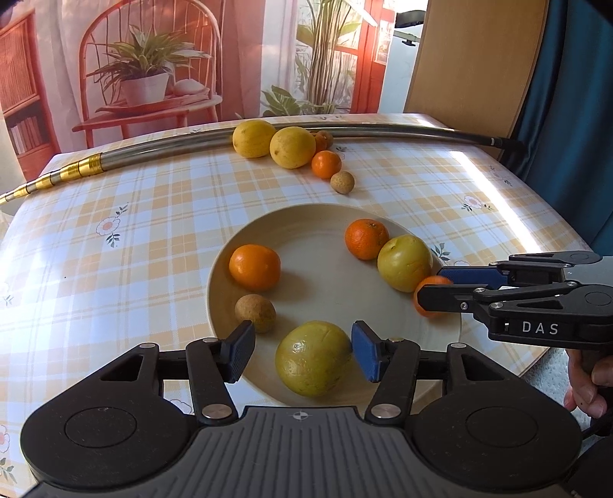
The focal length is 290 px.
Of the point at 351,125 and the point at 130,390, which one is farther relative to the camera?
the point at 351,125

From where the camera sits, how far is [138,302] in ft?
0.699

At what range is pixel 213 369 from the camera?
80mm

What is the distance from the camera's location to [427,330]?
0.206m

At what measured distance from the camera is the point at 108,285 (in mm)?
219

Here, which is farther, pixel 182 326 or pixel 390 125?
pixel 390 125

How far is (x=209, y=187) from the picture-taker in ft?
1.072

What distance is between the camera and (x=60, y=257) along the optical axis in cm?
23.3

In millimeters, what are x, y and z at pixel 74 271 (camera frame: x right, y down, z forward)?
(-230, 13, 224)

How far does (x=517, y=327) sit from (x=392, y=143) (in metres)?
0.427

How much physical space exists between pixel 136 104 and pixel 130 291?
2.255ft

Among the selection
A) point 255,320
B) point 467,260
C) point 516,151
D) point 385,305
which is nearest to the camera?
point 255,320

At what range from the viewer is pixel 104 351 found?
0.586 ft

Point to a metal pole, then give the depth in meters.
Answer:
(153, 151), 0.359 meters

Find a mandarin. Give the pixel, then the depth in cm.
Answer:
[366,238], 24.2 cm

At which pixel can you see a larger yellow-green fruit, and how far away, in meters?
(312, 358), 0.139 meters

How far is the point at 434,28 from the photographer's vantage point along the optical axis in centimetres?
50.1

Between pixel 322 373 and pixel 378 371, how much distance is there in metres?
0.049

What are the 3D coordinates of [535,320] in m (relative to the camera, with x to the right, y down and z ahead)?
(0.115, 0.030, 0.103)

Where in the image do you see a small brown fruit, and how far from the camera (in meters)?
[342, 182], 0.323 meters

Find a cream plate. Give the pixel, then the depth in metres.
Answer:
[306, 208], 0.269 metres

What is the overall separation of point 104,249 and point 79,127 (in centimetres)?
68.1
